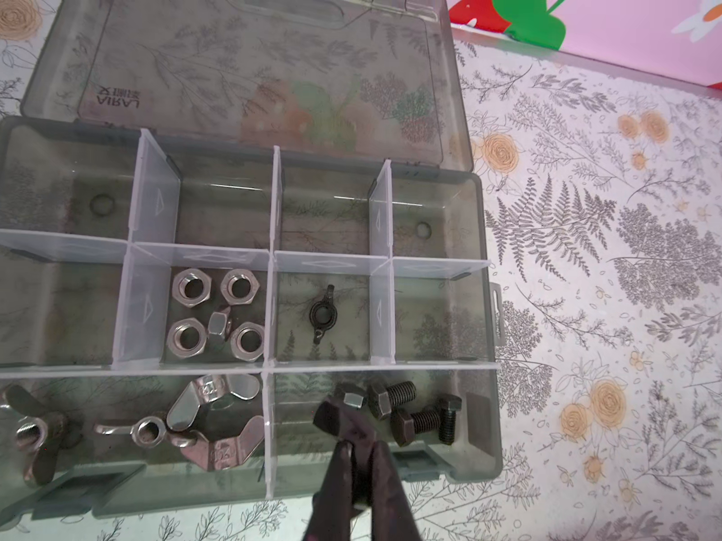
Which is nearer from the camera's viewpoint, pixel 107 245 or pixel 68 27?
pixel 107 245

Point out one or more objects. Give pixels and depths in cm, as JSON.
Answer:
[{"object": "black wing nut", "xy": [321, 312], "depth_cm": 23.0}, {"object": "translucent smoky-grey plastic organizer box", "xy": [475, 210], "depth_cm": 22.8}]

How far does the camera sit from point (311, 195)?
0.25 meters

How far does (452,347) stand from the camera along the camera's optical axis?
0.811 ft

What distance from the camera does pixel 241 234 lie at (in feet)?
0.76

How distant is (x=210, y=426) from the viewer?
0.20 meters

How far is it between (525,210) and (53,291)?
37.7cm

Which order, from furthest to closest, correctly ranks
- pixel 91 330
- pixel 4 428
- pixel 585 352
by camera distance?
pixel 585 352, pixel 91 330, pixel 4 428

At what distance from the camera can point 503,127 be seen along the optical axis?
30.8cm

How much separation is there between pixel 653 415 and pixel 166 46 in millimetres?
521

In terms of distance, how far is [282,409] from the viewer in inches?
8.31

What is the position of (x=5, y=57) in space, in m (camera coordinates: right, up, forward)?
(-0.256, 0.144, 0.226)

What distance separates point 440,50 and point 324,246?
0.701ft

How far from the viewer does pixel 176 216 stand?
0.22 m

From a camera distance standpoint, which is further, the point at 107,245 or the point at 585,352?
the point at 585,352

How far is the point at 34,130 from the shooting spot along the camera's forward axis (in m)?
0.18

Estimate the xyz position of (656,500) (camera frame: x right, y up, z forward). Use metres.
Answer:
(0.263, -0.191, 0.258)

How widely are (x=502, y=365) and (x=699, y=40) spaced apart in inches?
17.21
